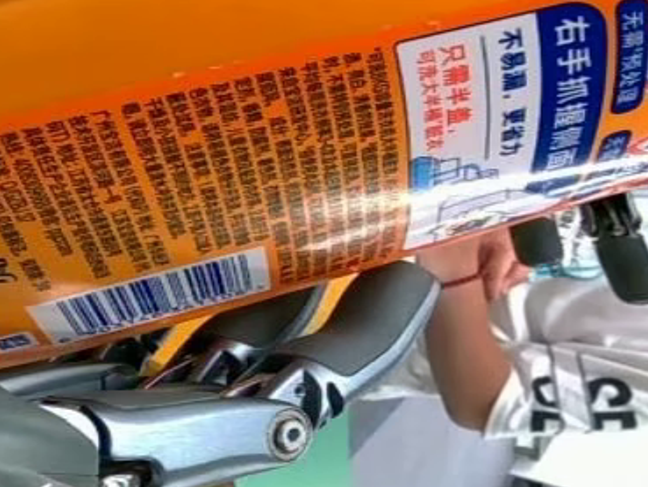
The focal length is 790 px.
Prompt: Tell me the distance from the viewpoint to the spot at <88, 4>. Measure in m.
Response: 0.103 m

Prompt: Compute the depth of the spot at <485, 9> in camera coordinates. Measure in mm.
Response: 120 mm

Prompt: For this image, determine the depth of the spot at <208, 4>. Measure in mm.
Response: 109 mm

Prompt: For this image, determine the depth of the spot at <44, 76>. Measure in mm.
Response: 104 mm

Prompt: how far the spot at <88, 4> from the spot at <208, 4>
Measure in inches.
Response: 0.7 in

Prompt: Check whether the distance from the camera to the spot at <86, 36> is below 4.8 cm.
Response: nope

